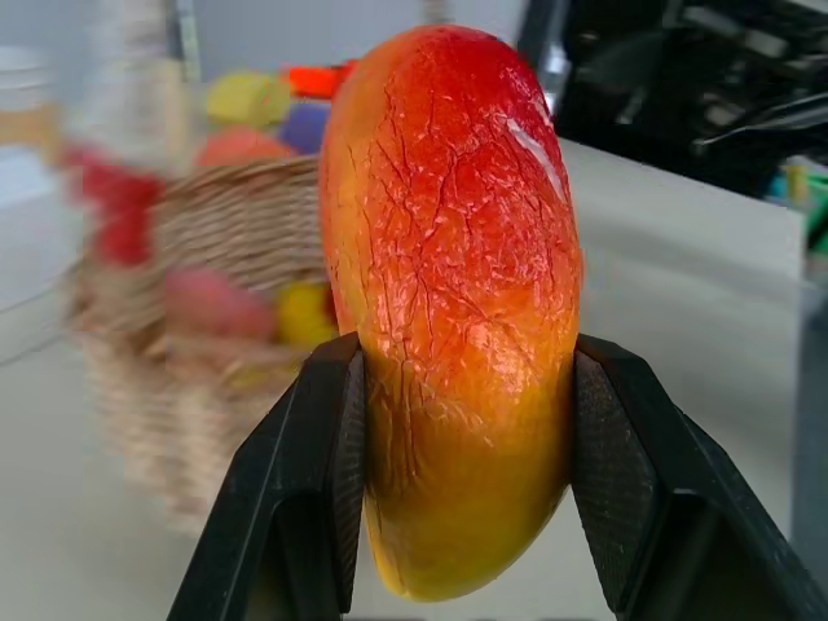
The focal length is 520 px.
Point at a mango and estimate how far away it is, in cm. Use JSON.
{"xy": [453, 249], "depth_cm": 8.1}
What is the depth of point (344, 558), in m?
0.07
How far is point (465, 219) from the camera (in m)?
0.08
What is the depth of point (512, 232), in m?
0.08
